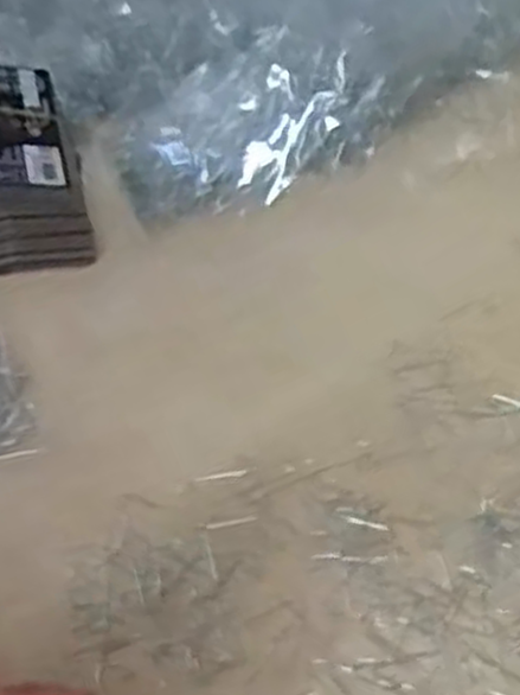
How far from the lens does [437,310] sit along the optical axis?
0.521 meters

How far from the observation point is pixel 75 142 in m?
0.601

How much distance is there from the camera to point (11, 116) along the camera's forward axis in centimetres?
51.1

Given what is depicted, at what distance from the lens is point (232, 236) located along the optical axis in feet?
1.828

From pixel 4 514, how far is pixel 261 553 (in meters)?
0.123

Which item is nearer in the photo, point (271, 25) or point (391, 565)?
point (391, 565)

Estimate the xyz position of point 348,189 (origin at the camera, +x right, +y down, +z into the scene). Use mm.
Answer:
(55, -94, 591)

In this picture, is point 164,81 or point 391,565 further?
point 164,81

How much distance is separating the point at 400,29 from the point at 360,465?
0.993 ft

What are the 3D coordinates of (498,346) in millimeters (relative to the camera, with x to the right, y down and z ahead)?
(129, 1, 504)

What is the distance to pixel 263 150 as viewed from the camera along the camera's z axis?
0.576 m

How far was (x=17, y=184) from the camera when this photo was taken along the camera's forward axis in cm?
47.7

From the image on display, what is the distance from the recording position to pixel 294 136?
0.581m

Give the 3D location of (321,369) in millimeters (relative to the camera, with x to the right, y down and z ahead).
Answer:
(33, 13, 491)

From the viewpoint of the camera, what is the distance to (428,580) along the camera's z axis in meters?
0.410

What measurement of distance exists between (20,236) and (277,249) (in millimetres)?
145

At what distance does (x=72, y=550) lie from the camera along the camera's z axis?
16.51 inches

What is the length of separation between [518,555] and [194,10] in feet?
1.301

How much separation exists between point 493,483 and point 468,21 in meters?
0.319

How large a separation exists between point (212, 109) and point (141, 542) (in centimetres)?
29.7
